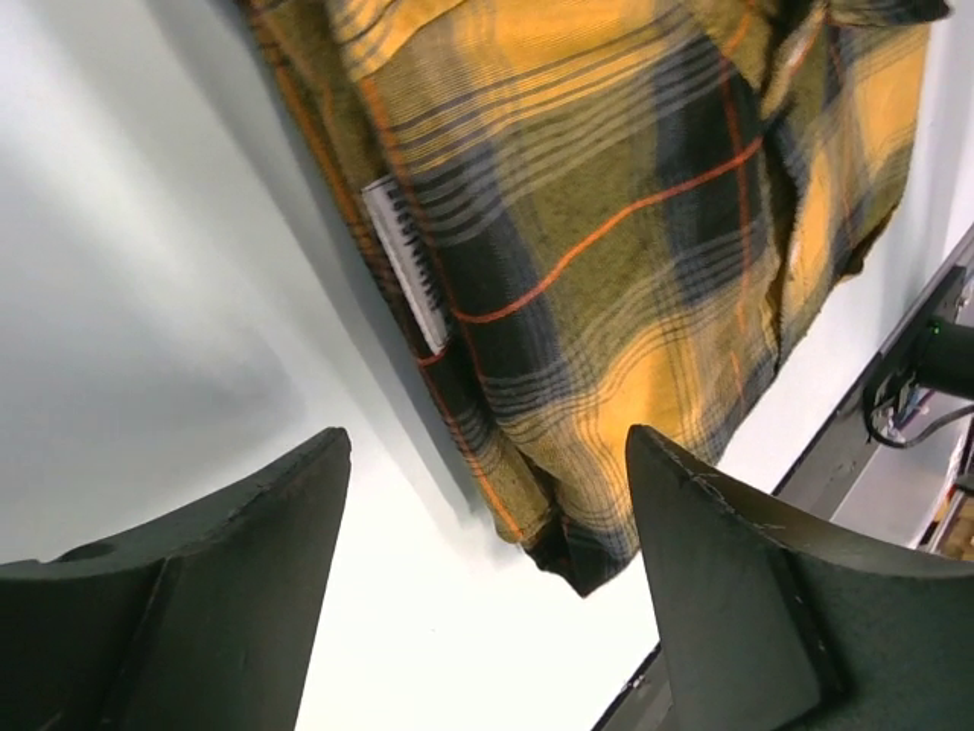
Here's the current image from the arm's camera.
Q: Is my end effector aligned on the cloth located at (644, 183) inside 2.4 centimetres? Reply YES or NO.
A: NO
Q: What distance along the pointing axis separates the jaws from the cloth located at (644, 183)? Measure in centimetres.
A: around 5.8 centimetres
